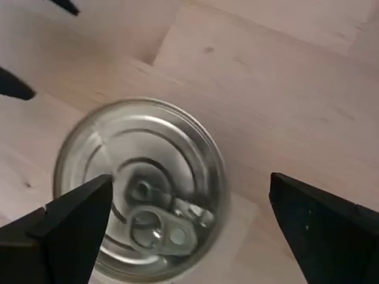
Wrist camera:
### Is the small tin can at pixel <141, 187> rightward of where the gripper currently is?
no

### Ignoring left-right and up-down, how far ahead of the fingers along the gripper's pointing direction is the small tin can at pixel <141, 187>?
0.010 meters

